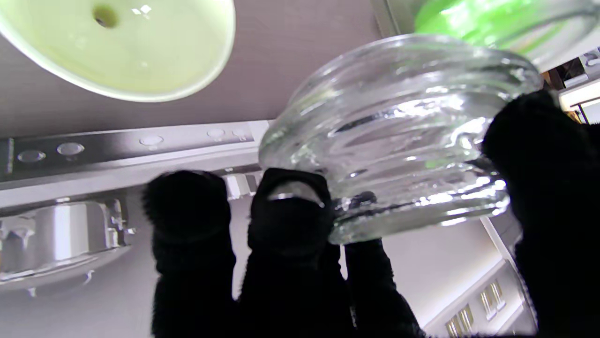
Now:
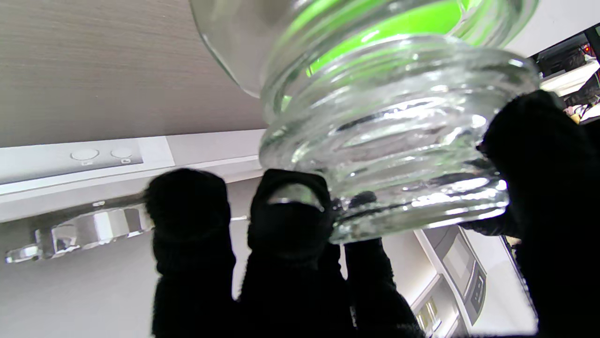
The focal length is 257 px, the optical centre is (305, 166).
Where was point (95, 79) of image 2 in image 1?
[244, 75]
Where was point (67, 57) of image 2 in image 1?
[236, 59]
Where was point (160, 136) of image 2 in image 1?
[265, 120]
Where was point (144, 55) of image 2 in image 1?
[282, 55]
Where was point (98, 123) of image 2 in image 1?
[229, 109]
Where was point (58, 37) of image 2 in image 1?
[238, 46]
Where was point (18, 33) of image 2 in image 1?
hidden
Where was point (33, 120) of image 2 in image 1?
[194, 106]
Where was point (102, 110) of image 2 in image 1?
[237, 98]
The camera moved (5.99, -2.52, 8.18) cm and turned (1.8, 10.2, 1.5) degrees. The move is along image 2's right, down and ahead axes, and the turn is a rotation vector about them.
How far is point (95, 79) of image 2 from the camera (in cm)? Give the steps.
In image 1: (244, 75)
Lens distortion: small
Corrected for the turn = (244, 75) rotated by (-1.8, -10.2, -1.5) degrees = (192, 81)
Parallax in x = 192 - 95 = 97 px
Pixels from centre = 192 - 305 = -113 px
Depth = (focal length × move right - pixels from centre × move ahead) / parallax = (257 × 5.99 - (-113) × 8.18) / 97 = (1539.43 - (-924.34)) / 97 = 2463.77 / 97 = 25.4 cm
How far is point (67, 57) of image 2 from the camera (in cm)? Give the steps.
In image 1: (236, 59)
Lens distortion: small
Corrected for the turn = (236, 59) rotated by (-1.8, -10.2, -1.5) degrees = (182, 64)
Parallax in x = 182 - 67 = 115 px
Pixels from centre = 182 - 305 = -123 px
Depth = (focal length × move right - pixels from centre × move ahead) / parallax = (257 × 5.99 - (-123) × 8.18) / 115 = (1539.43 - (-1006.14)) / 115 = 2545.57 / 115 = 22.1 cm
